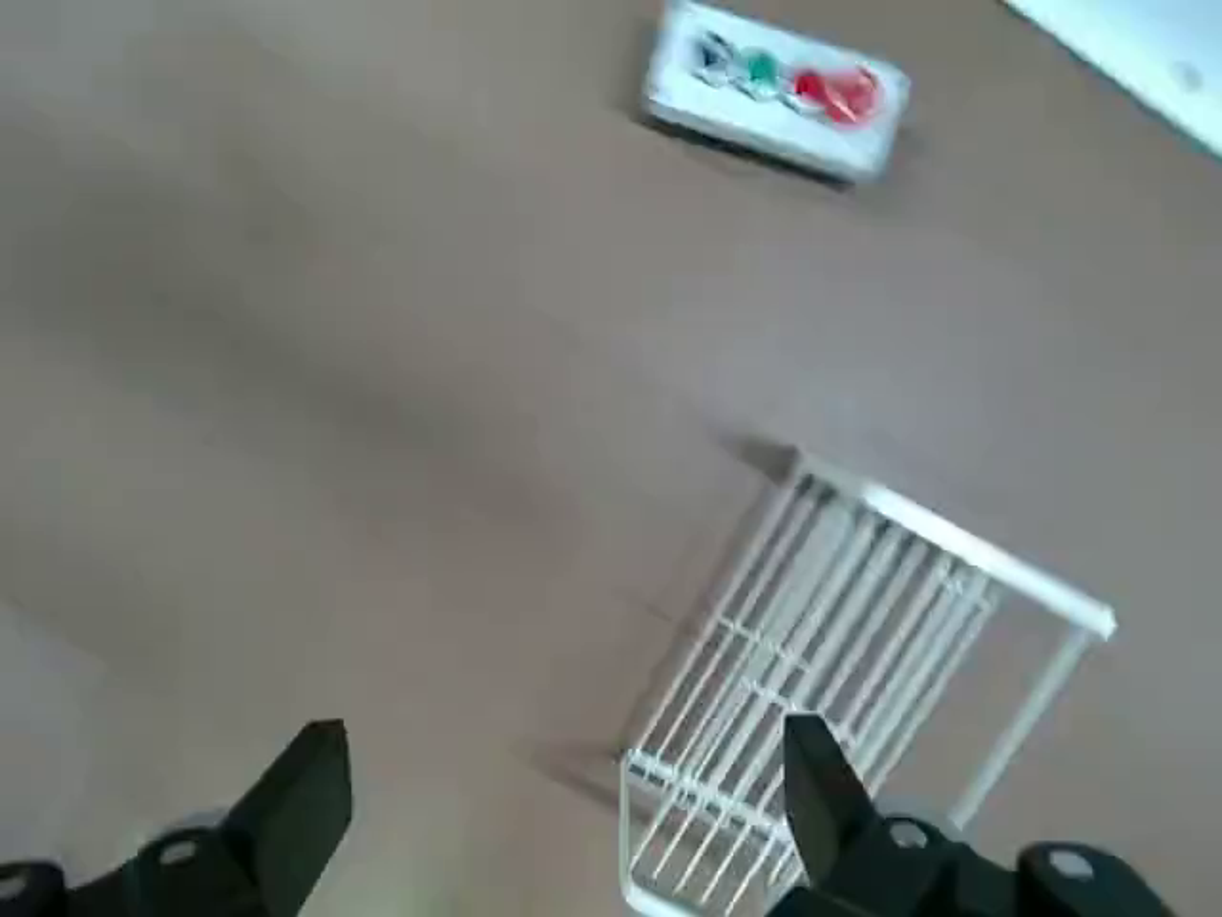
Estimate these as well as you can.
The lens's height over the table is 613 millimeters.
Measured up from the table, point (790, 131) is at 68 millimeters.
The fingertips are 464 millimeters off the table.
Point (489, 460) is 0 millimeters above the table.
